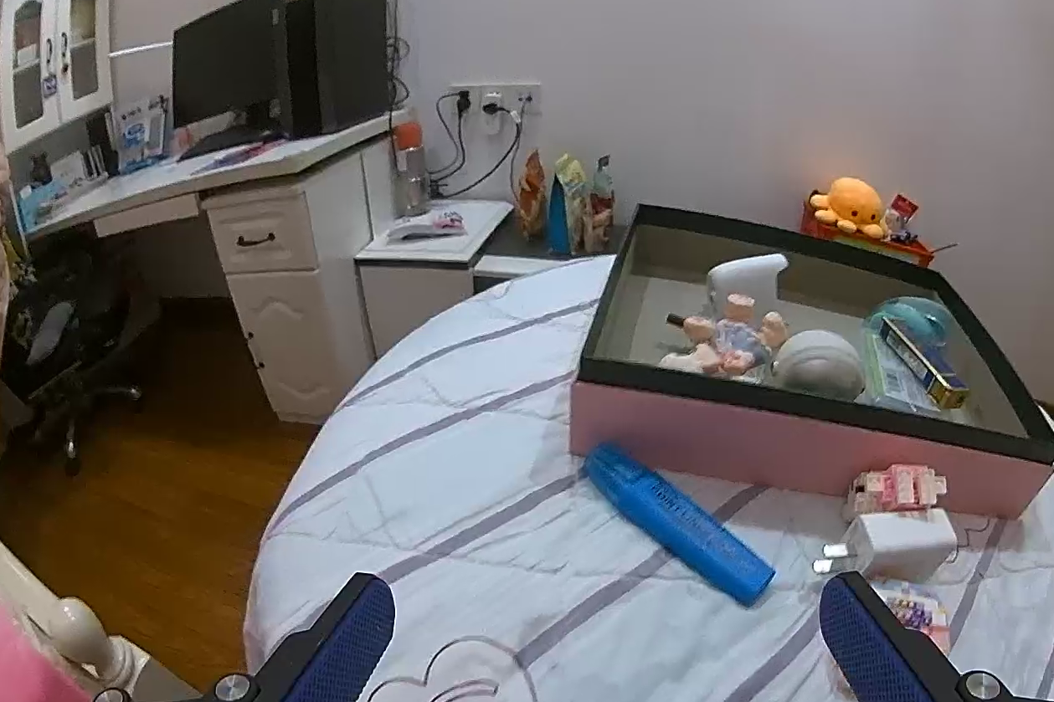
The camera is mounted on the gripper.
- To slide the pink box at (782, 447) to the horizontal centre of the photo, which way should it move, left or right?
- left
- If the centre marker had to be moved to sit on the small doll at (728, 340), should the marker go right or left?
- right
